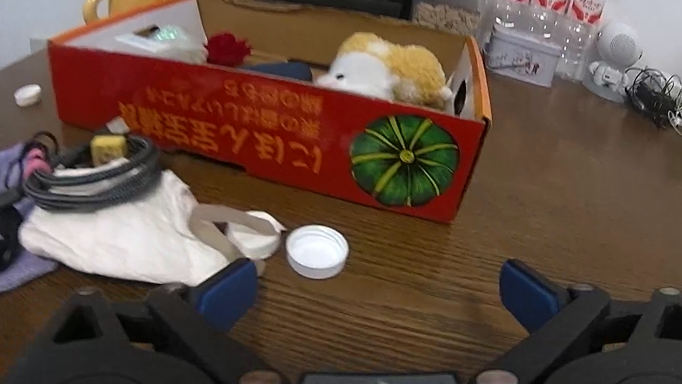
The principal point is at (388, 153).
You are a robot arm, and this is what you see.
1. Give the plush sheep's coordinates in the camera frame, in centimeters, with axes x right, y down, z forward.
[1.0, -6.7, 30.4]
